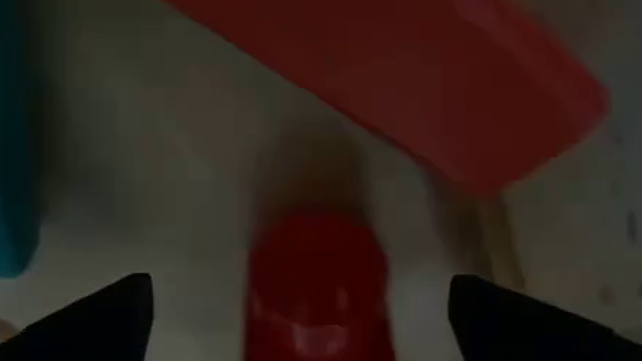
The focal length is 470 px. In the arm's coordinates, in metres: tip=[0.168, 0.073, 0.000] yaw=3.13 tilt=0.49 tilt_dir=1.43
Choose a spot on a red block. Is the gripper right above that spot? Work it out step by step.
Red block: pixel (319, 354)
Going straight down, the gripper lands at: (306, 292)
Error right in the image ≈ 0.002 m
Error up in the image ≈ 0.006 m, after correcting for the viewing angle (in raw pixels, the point is below the landing spot)
Image right, in the arm's axes = (cos(yaw), sin(yaw)) = (cos(3.13), sin(3.13)) = (-1.000, 0.012)
Image up, in the arm's axes = (-sin(yaw), cos(yaw)) = (-0.012, -1.000)
Move = error right × image right + error up × image up = 0.002 × (-1.000, 0.012) + 0.006 × (-0.012, -1.000) = (-0.002, -0.006) m
Goal = tip + move = (0.168, 0.073) + (-0.002, -0.006) = (0.166, 0.067) m
Distance to move = √((-0.002)² + (-0.006)²) = 0.006 m
Lined up (within 0.02 m)? 0.006 < 0.02, so yes
